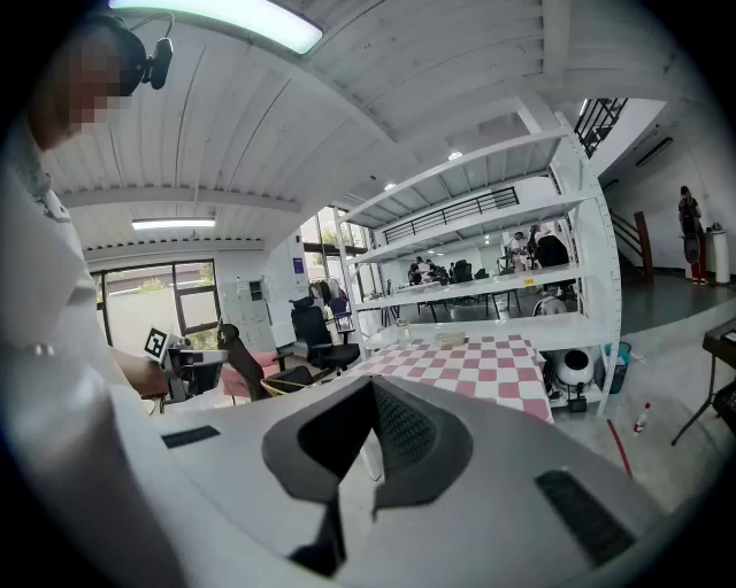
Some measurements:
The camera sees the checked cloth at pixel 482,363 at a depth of 0.60m.
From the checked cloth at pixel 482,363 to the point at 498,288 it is 0.53m.
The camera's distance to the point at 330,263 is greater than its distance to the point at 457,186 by 4.54m.
